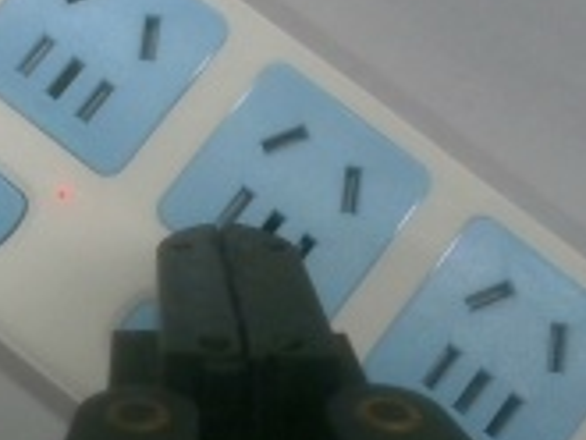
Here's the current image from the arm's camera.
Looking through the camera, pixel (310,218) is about one hundred twenty-nine millimetres away.
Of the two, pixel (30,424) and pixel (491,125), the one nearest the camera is pixel (30,424).
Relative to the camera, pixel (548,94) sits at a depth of one hundred seventy-one millimetres.
